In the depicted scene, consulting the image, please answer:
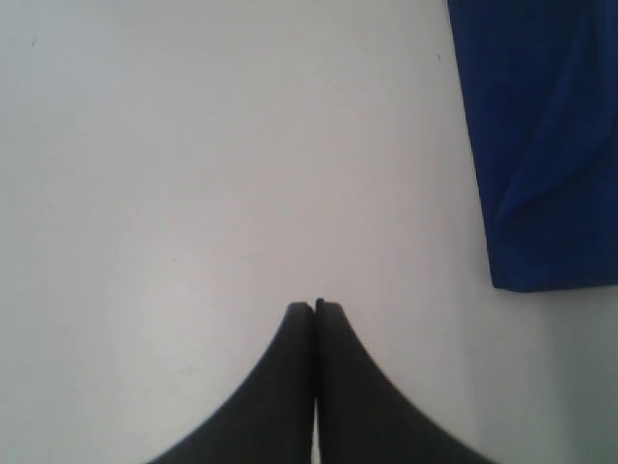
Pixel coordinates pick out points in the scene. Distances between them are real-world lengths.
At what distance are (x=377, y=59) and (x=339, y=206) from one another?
0.467 feet

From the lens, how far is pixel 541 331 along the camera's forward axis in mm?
347

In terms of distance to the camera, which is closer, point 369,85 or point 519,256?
point 519,256

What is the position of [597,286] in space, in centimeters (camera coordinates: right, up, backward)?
(21.2, -5.6, -35.2)

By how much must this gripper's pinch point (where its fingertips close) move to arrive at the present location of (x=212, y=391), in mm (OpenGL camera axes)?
(-70, -99, -228)

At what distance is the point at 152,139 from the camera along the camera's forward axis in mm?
417

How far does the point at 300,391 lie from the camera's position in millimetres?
79

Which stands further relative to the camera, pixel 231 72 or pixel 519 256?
pixel 231 72

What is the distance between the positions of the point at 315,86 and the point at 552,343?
27.7cm

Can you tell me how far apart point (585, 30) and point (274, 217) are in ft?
0.992

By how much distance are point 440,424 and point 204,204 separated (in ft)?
0.796

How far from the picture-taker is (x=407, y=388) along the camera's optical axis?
1.116ft

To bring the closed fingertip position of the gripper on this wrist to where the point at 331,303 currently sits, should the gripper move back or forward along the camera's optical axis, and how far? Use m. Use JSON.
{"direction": "forward", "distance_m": 0.242}

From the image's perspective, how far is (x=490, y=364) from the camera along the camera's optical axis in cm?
34.2

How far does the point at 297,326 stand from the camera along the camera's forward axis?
0.329 feet

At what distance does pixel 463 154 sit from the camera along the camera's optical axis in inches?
15.53

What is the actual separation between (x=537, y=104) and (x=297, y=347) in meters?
0.363

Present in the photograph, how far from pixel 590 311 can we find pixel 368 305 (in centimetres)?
16.0

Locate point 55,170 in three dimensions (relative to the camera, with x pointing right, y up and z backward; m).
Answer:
(-0.216, 0.034, -0.412)

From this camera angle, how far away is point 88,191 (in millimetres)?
404

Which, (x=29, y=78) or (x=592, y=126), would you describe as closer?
(x=592, y=126)

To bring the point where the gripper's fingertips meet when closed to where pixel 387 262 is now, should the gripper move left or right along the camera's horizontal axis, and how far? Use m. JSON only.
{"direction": "right", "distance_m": 0.061}

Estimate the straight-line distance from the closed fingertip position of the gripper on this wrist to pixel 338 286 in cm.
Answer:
24.8

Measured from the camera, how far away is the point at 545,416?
0.329 meters

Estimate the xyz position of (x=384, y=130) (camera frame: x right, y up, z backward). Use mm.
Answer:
(66, 69, -406)
